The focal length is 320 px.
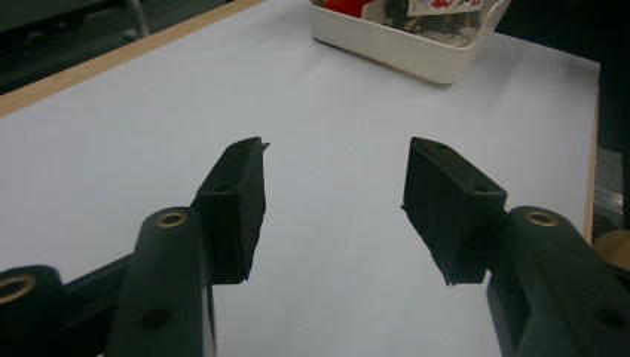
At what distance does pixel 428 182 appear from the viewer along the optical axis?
0.312 feet

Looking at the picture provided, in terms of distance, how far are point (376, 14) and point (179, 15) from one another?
75.31 inches

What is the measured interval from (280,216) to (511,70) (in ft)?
1.288

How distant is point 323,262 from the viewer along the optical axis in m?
0.231

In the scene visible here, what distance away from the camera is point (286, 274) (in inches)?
8.79

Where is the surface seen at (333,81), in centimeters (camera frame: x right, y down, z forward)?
(2.5, -11.8, 39.2)

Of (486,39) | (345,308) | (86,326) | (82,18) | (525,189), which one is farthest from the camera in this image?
(82,18)

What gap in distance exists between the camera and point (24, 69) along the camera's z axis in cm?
150.8

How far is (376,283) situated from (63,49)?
6.822 feet

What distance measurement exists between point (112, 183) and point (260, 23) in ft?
1.116

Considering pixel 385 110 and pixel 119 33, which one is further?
pixel 119 33

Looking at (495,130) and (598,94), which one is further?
(598,94)

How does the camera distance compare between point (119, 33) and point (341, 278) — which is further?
point (119, 33)

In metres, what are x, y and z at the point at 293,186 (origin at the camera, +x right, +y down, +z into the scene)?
(-0.017, 0.007, 0.276)

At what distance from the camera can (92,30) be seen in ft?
5.917

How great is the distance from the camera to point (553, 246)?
65mm

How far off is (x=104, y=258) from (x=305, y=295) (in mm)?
142

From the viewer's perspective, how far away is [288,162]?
0.293 meters

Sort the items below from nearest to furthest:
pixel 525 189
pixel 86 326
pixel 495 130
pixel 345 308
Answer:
pixel 86 326 → pixel 345 308 → pixel 525 189 → pixel 495 130

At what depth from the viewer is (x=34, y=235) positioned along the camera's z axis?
0.230 metres

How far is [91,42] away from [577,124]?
2.118 meters

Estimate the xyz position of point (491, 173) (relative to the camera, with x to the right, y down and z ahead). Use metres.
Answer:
(0.168, -0.004, 0.303)

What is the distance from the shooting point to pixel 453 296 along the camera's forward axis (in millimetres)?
220
